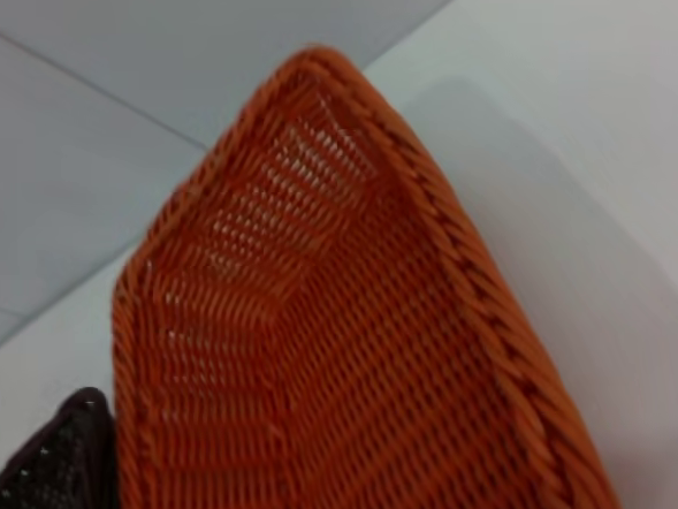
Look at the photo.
The point at (425, 400) lies at roughly 0.33 m from the camera.
Relative to the camera, the point at (484, 388) sits at a depth of 0.32 m.
The distance from the camera to the point at (238, 287) comes out to 0.44 m.
